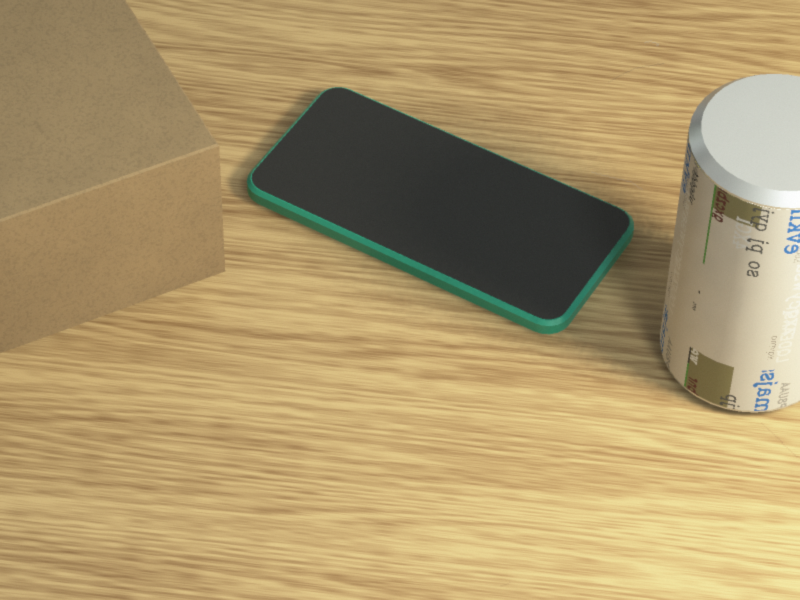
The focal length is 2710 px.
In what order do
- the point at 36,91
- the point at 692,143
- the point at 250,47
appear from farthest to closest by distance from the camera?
the point at 250,47
the point at 36,91
the point at 692,143

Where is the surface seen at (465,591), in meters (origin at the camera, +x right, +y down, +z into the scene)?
(0.024, 0.105, 0.975)

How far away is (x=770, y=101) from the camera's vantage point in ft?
3.173

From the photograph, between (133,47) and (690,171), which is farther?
(133,47)

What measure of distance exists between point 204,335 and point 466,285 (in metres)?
0.104

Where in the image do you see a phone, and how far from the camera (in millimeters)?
(442, 209), 1085 millimeters

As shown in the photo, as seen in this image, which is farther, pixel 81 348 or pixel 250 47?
pixel 250 47

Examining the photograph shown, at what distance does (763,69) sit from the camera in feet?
3.780

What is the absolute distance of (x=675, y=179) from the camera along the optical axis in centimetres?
110.9

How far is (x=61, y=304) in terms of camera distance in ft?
3.408

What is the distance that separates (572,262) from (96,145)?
0.194 m

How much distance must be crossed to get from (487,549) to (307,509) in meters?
0.068

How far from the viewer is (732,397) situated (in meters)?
1.020

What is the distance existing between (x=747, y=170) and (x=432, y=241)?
0.557ft

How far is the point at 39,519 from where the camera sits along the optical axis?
0.992 meters

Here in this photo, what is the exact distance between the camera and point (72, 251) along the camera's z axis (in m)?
1.020

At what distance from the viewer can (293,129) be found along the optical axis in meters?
1.113

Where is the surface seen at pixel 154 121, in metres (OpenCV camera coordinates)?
(-0.093, -0.067, 1.024)
